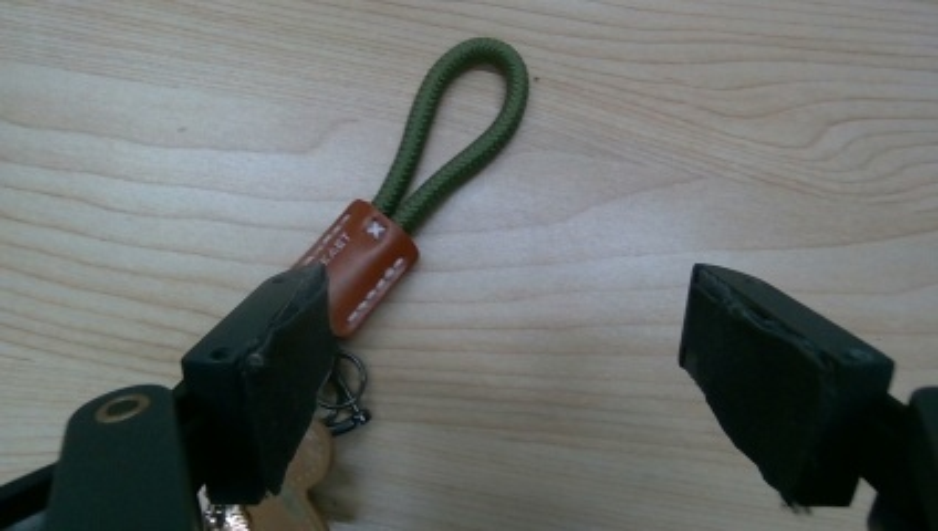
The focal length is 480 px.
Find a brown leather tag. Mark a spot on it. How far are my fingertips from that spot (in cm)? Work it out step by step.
Where the fingertips would meet: at (505, 293), depth ≈ 11.2 cm
Brown leather tag: at (366, 251), depth ≈ 12.8 cm
Ahead = object depth - fingertip depth = 12.8 - 11.2 = 1.6 cm
Right of the fingertips ≈ -3.6 cm
Down from the fingertips ≈ -1.0 cm
Straight-line distance = √(ahead² + right² + down²) = √(1.6² + (-3.6)² + (-1.0)²) = 4.1 cm
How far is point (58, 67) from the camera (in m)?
0.146
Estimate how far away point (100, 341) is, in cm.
13.5
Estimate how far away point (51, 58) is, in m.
0.146
